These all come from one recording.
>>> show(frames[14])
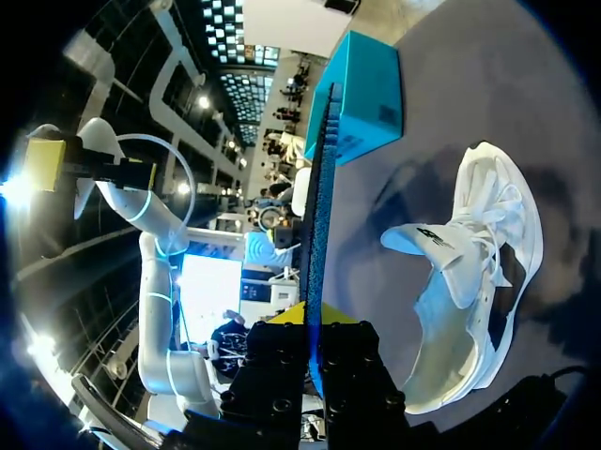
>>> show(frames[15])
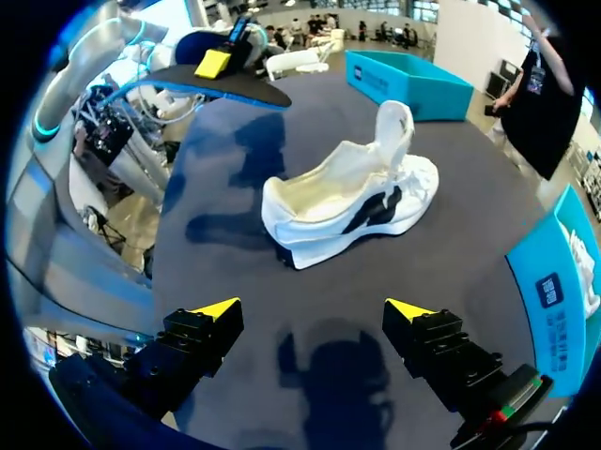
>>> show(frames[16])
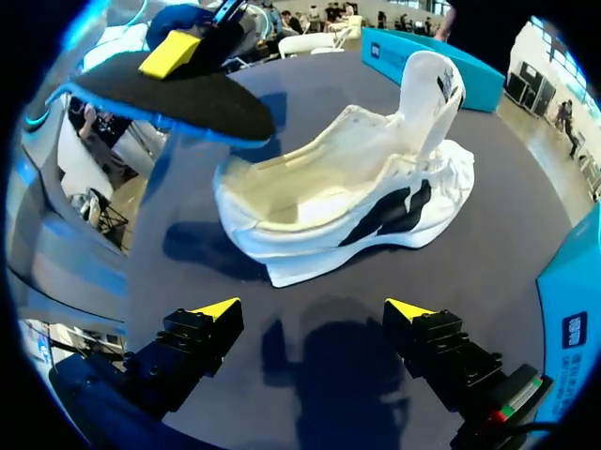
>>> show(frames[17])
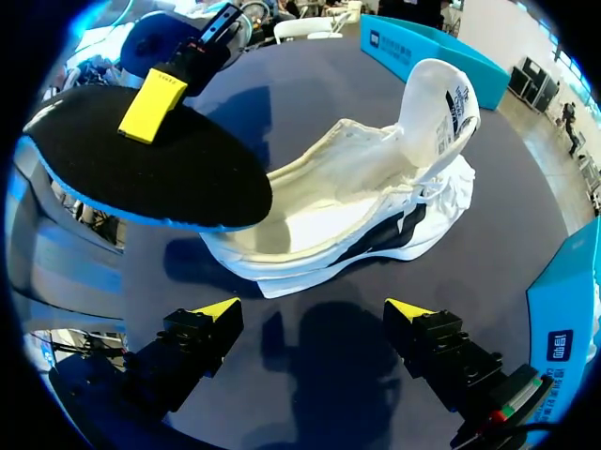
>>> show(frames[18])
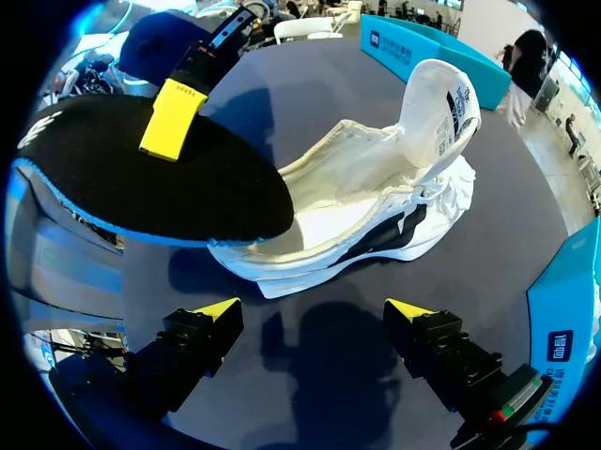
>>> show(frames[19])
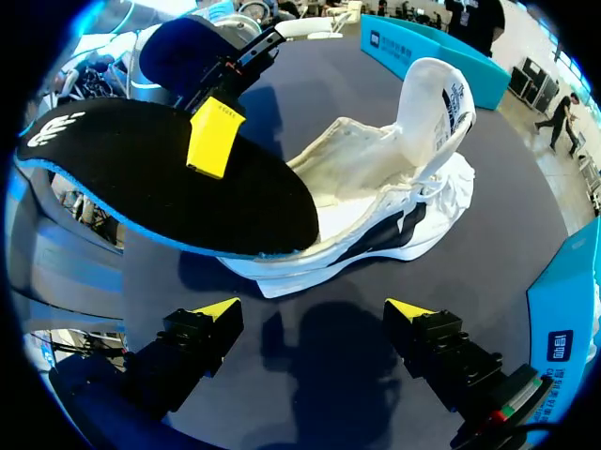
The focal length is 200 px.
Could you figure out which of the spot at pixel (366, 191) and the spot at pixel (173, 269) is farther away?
The spot at pixel (173, 269).
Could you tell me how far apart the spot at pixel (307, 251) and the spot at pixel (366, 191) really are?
0.10 m.
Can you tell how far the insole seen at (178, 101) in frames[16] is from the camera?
0.06 m.
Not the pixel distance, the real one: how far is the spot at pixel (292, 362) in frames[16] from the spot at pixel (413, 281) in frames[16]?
0.15 m.
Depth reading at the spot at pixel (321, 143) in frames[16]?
0.15 m.
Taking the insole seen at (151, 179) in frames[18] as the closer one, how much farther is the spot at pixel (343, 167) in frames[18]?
0.09 m.
